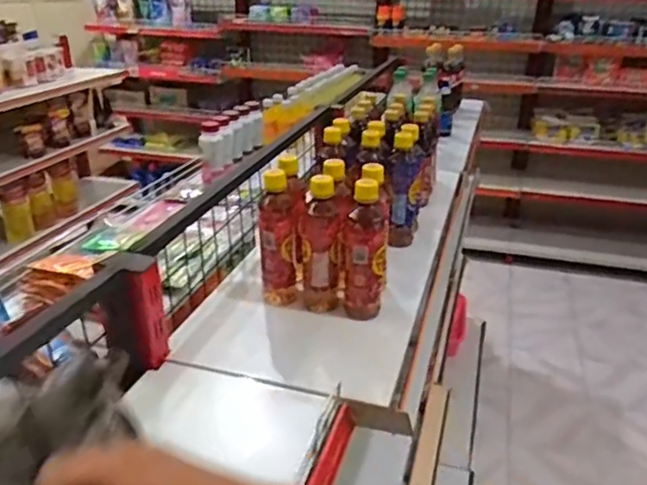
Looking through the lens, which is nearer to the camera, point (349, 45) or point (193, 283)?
point (193, 283)

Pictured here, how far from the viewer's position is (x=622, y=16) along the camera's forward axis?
7.203 ft

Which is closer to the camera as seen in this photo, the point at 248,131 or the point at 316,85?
the point at 248,131

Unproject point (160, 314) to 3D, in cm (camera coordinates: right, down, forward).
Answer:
(-20.1, 8.9, 72.4)

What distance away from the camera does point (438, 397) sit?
157.0cm

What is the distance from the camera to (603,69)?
7.979 feet

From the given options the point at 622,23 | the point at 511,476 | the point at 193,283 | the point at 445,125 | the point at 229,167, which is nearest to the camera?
the point at 193,283

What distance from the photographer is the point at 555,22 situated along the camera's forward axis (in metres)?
2.341

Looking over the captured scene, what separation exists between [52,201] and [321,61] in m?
1.316

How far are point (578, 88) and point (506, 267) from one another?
0.852 m

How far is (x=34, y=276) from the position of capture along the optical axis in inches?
34.33

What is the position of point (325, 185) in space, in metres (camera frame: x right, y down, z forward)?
(0.003, -0.074, 0.772)

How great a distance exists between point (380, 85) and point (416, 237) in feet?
3.357

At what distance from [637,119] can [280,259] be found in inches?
82.24

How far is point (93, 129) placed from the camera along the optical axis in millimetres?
2384

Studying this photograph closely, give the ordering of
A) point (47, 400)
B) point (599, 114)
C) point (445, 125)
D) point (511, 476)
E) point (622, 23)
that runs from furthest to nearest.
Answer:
point (599, 114) → point (622, 23) → point (511, 476) → point (445, 125) → point (47, 400)

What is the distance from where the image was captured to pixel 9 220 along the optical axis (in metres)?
2.086

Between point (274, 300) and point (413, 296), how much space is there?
215 mm

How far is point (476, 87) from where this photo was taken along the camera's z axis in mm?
2736

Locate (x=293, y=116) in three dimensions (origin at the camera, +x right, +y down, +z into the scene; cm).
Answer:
(-7.8, -32.9, 153.5)

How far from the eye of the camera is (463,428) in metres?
1.806

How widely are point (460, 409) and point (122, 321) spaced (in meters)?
1.374
